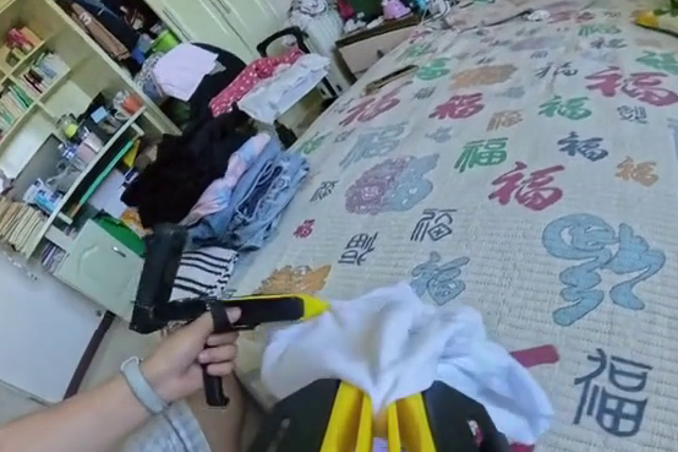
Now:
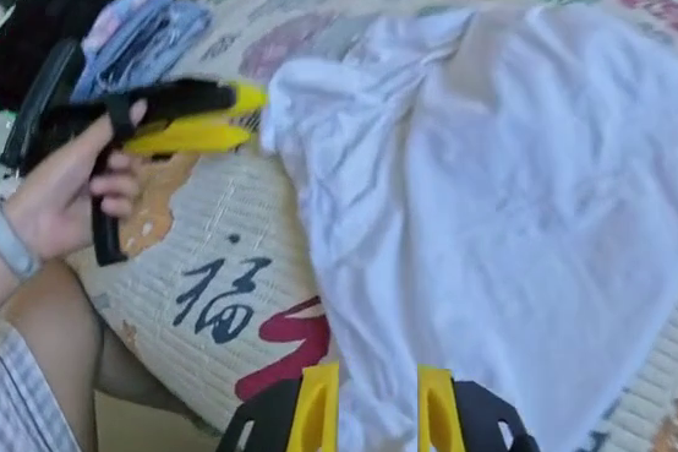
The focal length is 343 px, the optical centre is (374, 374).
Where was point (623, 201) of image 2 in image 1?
[622, 257]
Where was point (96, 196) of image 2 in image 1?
moved
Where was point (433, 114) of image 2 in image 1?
[490, 229]
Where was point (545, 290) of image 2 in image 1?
[580, 321]
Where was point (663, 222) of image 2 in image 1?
[653, 259]
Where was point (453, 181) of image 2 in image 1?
[510, 269]
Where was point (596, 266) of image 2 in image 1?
[611, 299]
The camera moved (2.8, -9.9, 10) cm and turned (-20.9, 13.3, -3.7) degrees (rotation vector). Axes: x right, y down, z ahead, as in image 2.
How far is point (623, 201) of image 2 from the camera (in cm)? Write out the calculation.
In image 1: (622, 257)
Lens distortion: too large to triangulate
Estimated depth ≈ 19.4 cm
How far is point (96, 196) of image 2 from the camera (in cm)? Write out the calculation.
In image 1: it moved, so can't triangulate
Estimated depth ≈ 22.1 cm
